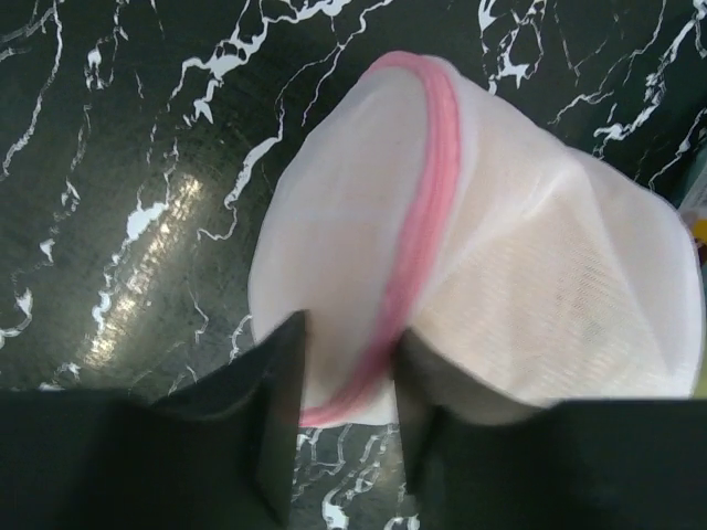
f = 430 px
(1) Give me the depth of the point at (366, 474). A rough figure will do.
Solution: Approximately 30 centimeters
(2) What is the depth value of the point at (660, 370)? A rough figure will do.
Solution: Approximately 15 centimeters
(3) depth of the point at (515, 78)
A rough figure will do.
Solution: Approximately 26 centimeters
